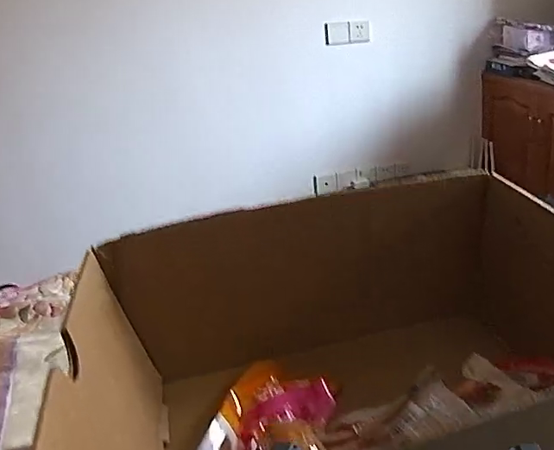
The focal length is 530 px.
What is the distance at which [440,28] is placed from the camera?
198.7cm

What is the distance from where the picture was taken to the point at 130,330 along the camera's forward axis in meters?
0.374

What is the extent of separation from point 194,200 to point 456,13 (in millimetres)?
1280

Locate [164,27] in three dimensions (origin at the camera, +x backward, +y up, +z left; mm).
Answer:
(-1788, 707, 428)

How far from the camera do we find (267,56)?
1.912 metres

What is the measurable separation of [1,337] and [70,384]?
891mm

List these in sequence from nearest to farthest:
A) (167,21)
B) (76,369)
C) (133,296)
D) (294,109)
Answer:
(76,369) < (133,296) < (167,21) < (294,109)

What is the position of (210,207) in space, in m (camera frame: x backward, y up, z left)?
(-2.071, 0.071, 0.263)

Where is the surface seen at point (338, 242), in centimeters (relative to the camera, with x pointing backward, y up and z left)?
(-38.7, -1.3, -4.5)

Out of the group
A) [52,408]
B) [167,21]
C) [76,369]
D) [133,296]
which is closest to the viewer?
[52,408]

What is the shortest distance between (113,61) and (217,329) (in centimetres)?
164.5

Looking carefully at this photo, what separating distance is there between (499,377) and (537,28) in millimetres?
1918

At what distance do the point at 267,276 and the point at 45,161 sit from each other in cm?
172.8

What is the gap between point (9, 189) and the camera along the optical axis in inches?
72.76

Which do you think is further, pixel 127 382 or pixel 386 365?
pixel 386 365

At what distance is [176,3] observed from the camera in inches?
69.61

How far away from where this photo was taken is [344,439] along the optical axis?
293 mm

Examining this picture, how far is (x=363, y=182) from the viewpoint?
7.137 feet

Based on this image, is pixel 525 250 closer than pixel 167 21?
Yes

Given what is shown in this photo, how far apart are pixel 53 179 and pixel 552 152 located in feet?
6.021

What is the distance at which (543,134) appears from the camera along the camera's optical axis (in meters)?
1.765

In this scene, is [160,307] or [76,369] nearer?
[76,369]

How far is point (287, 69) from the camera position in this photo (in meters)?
1.943
